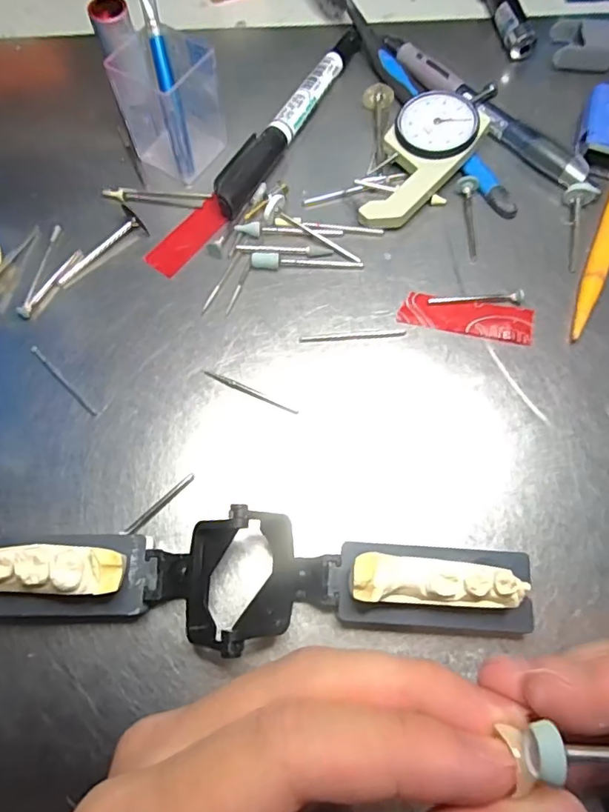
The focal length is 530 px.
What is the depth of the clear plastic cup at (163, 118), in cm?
24.0
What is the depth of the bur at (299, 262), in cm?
23.3
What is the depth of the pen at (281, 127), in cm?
26.0
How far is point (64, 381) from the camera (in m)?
0.21
